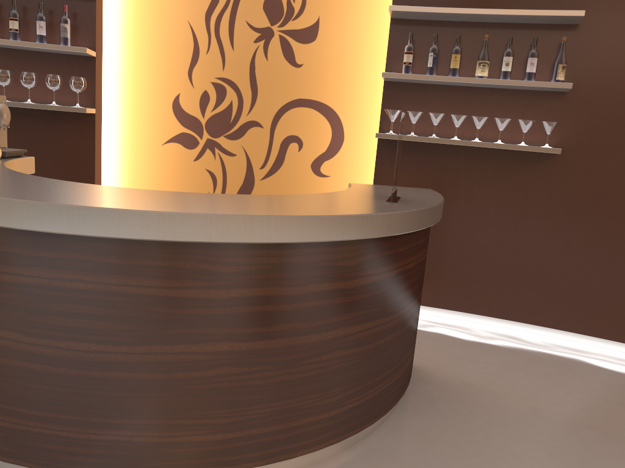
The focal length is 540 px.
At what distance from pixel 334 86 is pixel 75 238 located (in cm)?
342

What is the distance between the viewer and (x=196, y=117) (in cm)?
493

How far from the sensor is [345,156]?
4.93 metres

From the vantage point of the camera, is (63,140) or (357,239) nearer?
(357,239)

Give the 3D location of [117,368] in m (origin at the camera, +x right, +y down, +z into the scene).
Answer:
(-0.69, 0.48, 1.90)

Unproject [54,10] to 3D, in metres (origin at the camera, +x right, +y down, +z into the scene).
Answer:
(-1.91, -1.66, 4.01)

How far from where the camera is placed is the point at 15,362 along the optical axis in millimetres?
1931

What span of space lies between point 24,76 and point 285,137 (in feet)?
6.93

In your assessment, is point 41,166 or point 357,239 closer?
point 357,239

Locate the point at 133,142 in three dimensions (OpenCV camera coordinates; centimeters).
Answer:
(-166, -84, 501)

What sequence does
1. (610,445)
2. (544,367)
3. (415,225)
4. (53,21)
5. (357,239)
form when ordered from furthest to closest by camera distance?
1. (53,21)
2. (544,367)
3. (610,445)
4. (415,225)
5. (357,239)

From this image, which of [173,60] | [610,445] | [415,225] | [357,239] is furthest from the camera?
[173,60]

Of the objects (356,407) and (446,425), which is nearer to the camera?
(356,407)

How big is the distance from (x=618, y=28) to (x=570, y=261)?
1.59 meters

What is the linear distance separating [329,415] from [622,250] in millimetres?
2632

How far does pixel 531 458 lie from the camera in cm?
249

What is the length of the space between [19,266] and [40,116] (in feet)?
8.92

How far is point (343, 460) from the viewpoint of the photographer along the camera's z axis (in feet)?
7.72

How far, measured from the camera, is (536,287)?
400cm

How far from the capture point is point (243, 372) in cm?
201

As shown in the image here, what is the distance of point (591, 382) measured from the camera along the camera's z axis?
336cm

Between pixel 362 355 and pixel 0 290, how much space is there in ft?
4.65

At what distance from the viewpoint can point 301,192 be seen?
5.01 metres
